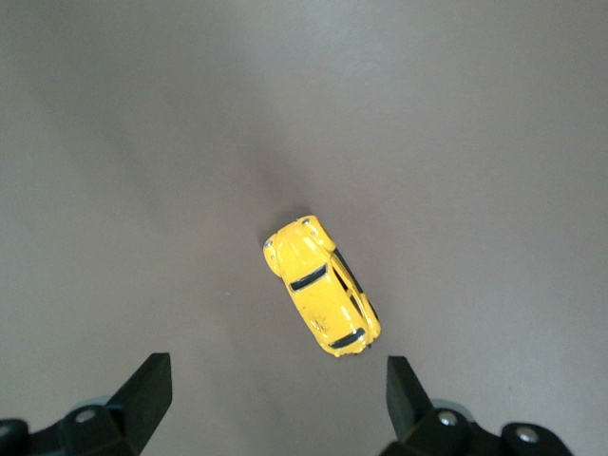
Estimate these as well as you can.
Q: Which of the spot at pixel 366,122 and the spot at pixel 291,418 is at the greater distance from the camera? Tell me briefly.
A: Looks like the spot at pixel 291,418.
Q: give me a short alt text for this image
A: Yellow toy car between gripper fingers
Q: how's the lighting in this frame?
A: Dim but usable, soft shadows
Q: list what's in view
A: A yellow toy car on a plain grey surface, and two black gripper fingers at the bottom edge.
